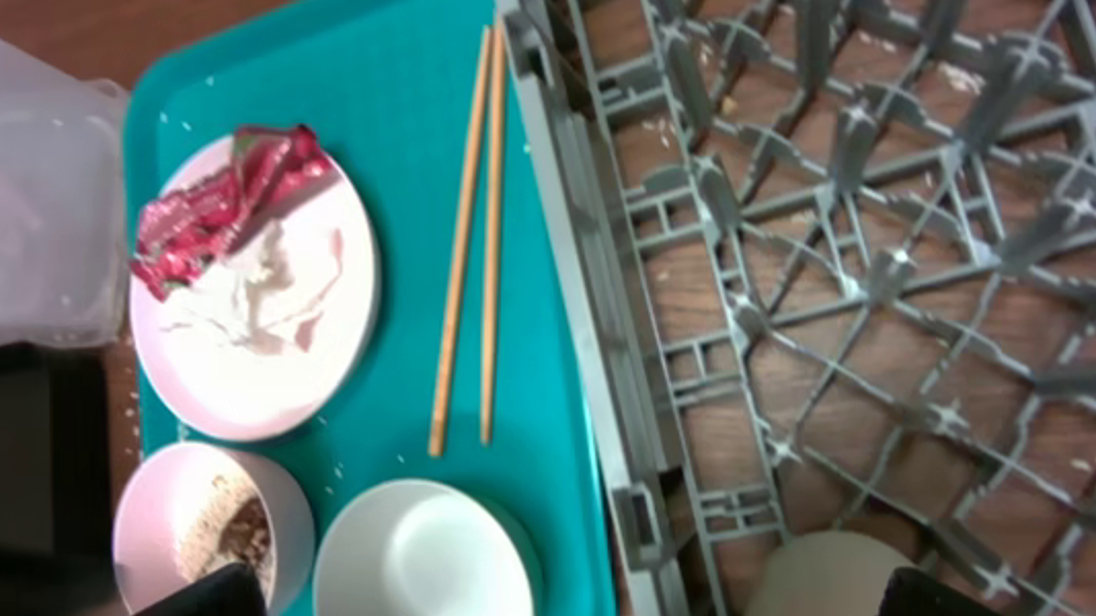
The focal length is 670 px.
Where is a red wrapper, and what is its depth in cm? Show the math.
Position in the image: (193, 220)
Edges: (134, 274), (308, 131)
Span in the image = √((308 - 134)² + (274 - 131)²) = 225 px
Actual span ≈ 13.4 cm
Depth = focal length · actual span / span in the image = 670 · 13.4 / 225 = 39.9 cm
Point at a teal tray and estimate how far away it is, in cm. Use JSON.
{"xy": [349, 64], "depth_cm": 40.5}
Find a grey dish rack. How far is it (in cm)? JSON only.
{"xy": [1064, 91], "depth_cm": 26.8}
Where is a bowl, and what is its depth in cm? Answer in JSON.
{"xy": [425, 567], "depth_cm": 35.8}
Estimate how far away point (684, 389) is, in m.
0.319
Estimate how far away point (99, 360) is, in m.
0.463
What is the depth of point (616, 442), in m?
0.233
